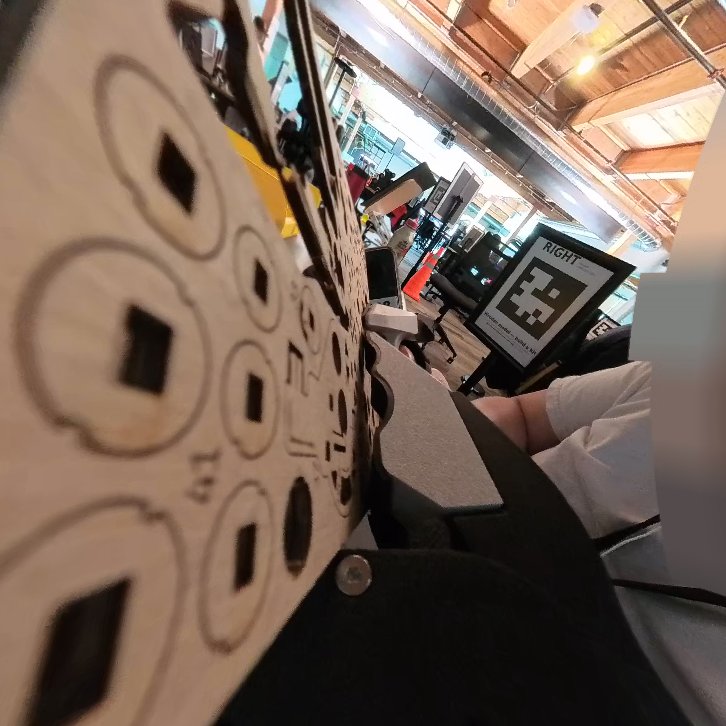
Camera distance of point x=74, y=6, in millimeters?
30 millimeters.
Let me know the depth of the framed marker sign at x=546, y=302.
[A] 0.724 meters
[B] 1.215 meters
A
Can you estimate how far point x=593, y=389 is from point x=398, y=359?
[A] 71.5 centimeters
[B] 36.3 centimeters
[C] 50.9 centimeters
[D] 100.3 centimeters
B
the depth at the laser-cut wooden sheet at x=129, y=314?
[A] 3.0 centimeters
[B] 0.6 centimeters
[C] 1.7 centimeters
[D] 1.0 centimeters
A
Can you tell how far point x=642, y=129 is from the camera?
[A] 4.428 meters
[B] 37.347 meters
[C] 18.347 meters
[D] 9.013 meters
A
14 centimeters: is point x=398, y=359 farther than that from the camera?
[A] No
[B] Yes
A
